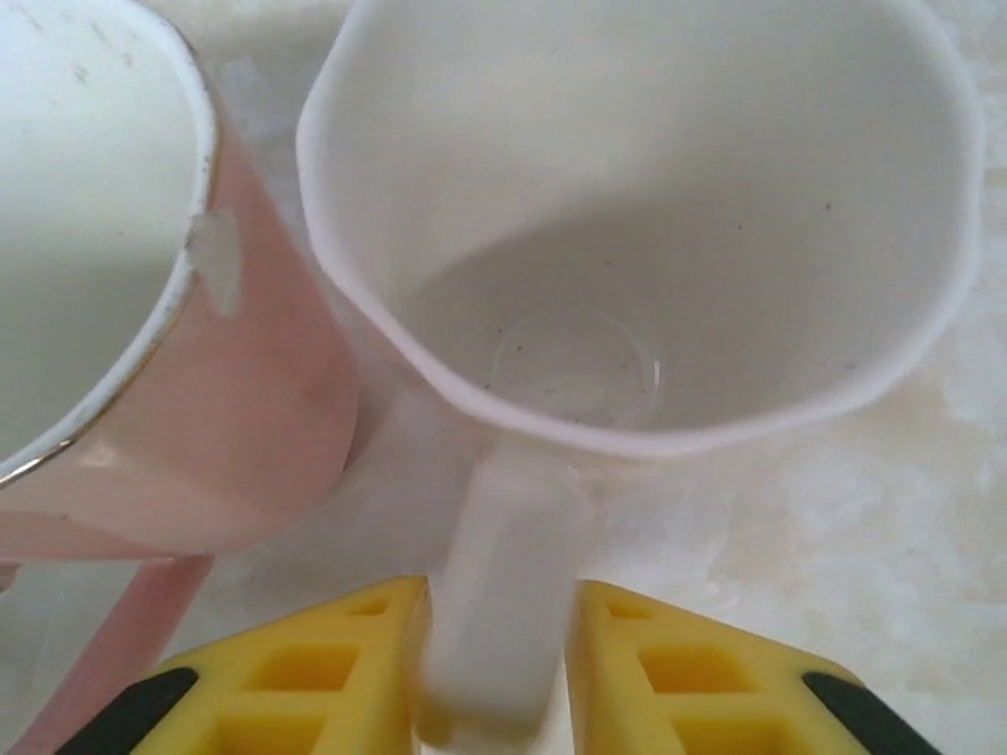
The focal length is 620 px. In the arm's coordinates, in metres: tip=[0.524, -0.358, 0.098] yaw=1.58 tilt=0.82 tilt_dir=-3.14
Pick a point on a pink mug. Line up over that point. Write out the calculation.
Pink mug: at (180, 386)
Going straight down, the gripper lands at: (498, 608)
Error right in the image ≈ -0.040 m
Error up in the image ≈ 0.024 m
Image right, in the arm's axes = (cos(yaw), sin(yaw)) = (cos(1.58), sin(1.58)) = (-0.009, 1.000)
Image up, in the arm's axes = (-sin(yaw), cos(yaw)) = (-1.000, -0.009)
Move = error right * image right + error up * image up = -0.040 * (-0.009, 1.000) + 0.024 * (-1.000, -0.009) = (-0.024, -0.040) m
Target = tip + move = (0.524, -0.358) + (-0.024, -0.040) = (0.500, -0.398) m
Length of the move = sqrt((-0.024)^2 + (-0.040)^2) = 0.047 m
Lined up before the move (within 0.02 m)? 0.047 >= 0.02, so no
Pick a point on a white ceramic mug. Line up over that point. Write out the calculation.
White ceramic mug: at (557, 165)
Going straight down, the gripper lands at: (498, 608)
Error right in the image ≈ 0.010 m
Error up in the image ≈ 0.076 m
Image right, in the arm's axes = (cos(yaw), sin(yaw)) = (cos(1.58), sin(1.58)) = (-0.009, 1.000)
Image up, in the arm's axes = (-sin(yaw), cos(yaw)) = (-1.000, -0.009)
Move = error right * image right + error up * image up = 0.010 * (-0.009, 1.000) + 0.076 * (-1.000, -0.009) = (-0.076, 0.009) m
Target = tip + move = (0.524, -0.358) + (-0.076, 0.009) = (0.448, -0.349) m
Length of the move = sqrt((-0.076)^2 + 0.009^2) = 0.077 m
Lined up before the move (within 0.02 m)? 0.077 >= 0.02, so no
